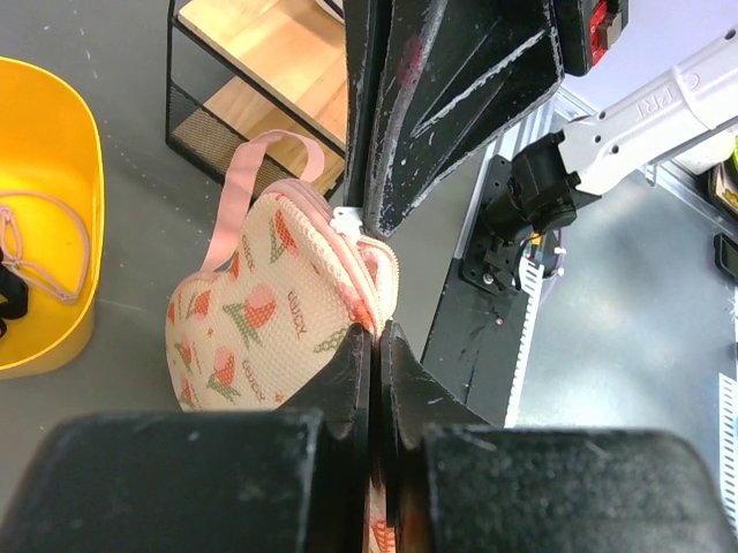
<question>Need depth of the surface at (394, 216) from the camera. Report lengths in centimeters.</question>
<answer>About 15.2 centimeters</answer>
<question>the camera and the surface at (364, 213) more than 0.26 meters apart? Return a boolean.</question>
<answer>False</answer>
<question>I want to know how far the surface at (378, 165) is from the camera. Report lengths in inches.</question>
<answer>About 5.4 inches</answer>
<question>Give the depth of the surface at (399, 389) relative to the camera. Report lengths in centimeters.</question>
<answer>About 9.0 centimeters</answer>
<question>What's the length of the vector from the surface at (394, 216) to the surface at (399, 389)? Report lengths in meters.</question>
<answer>About 0.076 meters</answer>
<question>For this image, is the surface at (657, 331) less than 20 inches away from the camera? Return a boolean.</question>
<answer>False</answer>
